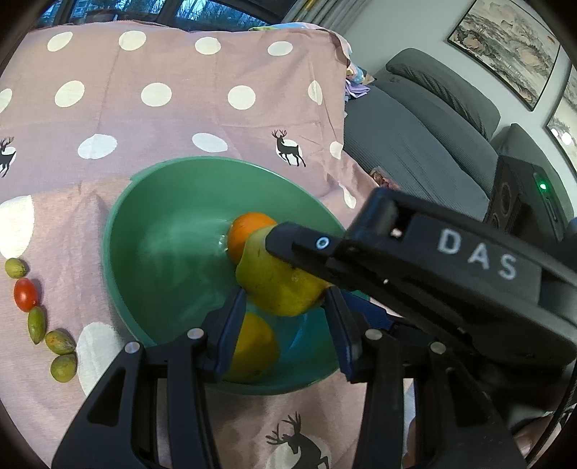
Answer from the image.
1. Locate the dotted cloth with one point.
column 180, row 119
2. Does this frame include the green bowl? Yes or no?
yes
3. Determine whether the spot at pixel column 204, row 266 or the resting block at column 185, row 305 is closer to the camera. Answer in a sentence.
This photo doesn't show any resting block.
